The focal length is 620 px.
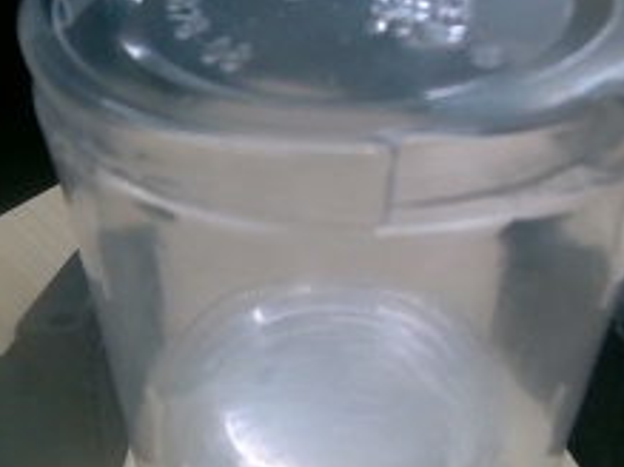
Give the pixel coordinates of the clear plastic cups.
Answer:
[357, 234]

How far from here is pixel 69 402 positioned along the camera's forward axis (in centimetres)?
7.2

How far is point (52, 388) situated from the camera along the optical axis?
0.071 m

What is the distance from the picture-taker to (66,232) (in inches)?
17.32

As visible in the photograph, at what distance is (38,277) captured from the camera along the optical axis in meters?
0.402
